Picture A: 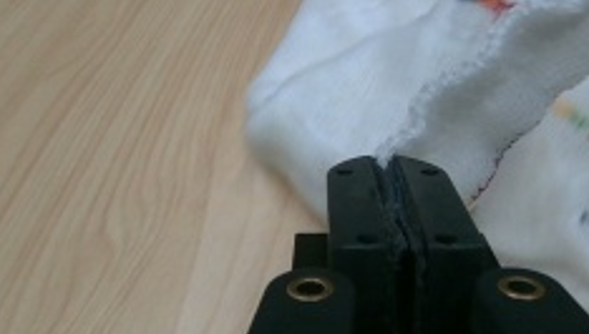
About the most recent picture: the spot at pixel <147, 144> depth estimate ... 218 millimetres
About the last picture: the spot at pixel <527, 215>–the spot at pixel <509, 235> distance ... 8 millimetres
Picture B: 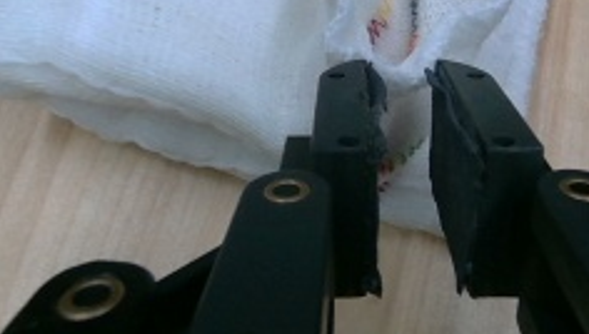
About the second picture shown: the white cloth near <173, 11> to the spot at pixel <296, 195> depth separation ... 48 millimetres
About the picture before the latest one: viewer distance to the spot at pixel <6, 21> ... 288 millimetres
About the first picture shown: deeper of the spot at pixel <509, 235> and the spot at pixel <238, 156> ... the spot at pixel <238, 156>
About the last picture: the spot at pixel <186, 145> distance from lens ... 140 millimetres
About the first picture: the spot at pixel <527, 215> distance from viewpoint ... 151 millimetres
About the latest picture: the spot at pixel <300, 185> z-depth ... 76 millimetres
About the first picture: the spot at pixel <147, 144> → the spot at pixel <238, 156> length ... 39 millimetres
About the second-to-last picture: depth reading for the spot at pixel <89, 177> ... 217 millimetres
